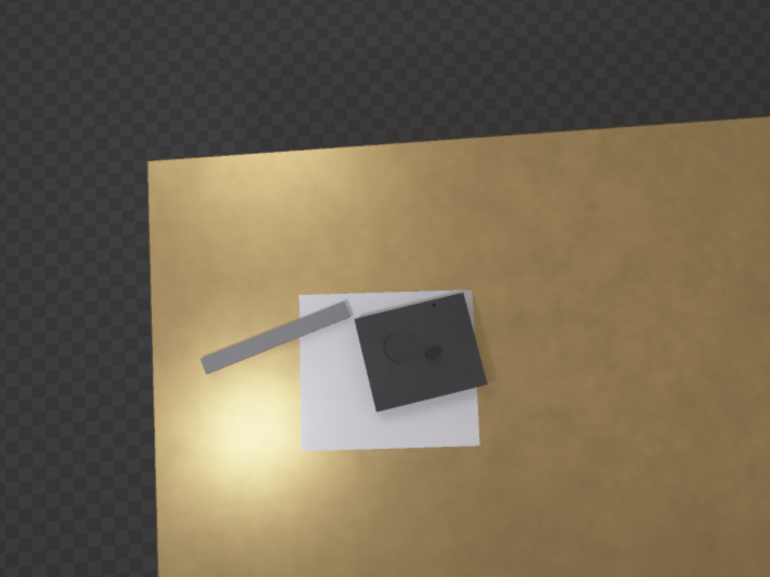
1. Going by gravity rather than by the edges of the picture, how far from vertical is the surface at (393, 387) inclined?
Approximately 90 degrees.
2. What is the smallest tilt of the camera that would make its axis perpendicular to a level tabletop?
Approximately 7 degrees.
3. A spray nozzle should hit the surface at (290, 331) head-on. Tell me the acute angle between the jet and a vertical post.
Approximately 1 degree.
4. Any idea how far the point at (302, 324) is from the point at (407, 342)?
Approximately 167 mm.
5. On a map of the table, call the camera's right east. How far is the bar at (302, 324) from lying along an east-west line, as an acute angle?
Approximately 22 degrees.
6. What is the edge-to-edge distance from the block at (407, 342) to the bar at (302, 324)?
Approximately 8 mm.
